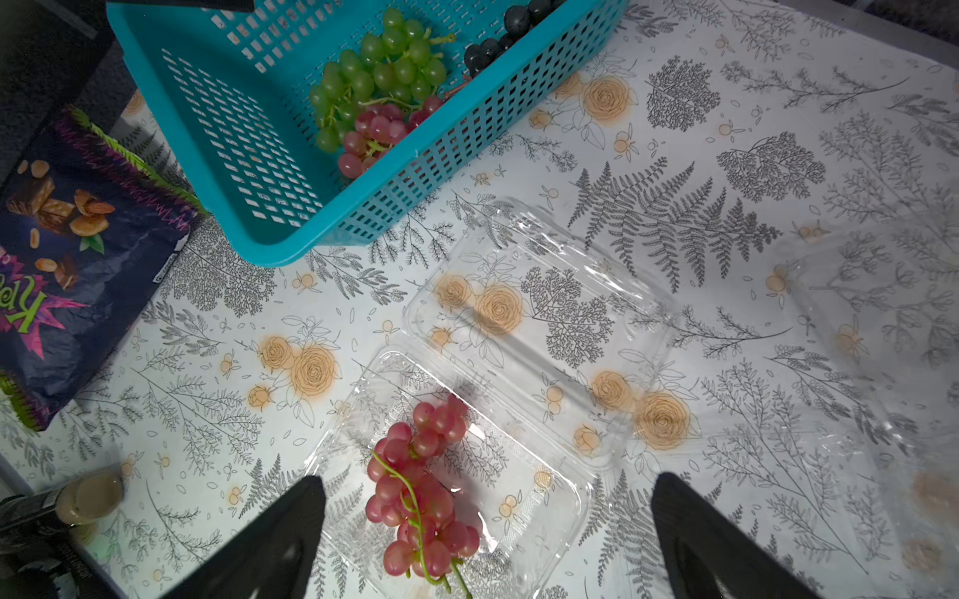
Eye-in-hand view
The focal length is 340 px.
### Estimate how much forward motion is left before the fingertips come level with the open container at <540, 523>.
Roughly 98 millimeters.

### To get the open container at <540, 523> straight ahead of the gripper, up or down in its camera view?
Down.

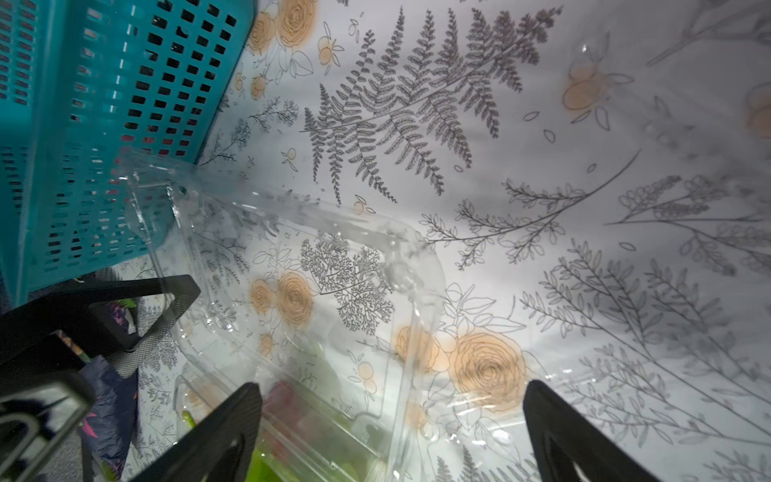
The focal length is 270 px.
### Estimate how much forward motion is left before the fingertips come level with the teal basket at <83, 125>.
Roughly 131 millimeters.

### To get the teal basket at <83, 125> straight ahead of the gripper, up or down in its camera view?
Up.

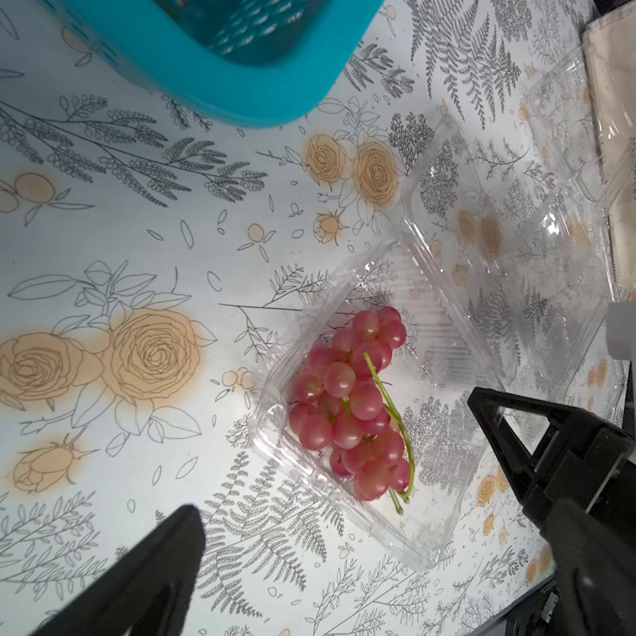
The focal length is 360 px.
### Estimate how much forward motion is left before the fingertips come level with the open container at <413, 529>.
Roughly 131 millimeters.

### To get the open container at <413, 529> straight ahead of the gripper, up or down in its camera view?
Down.

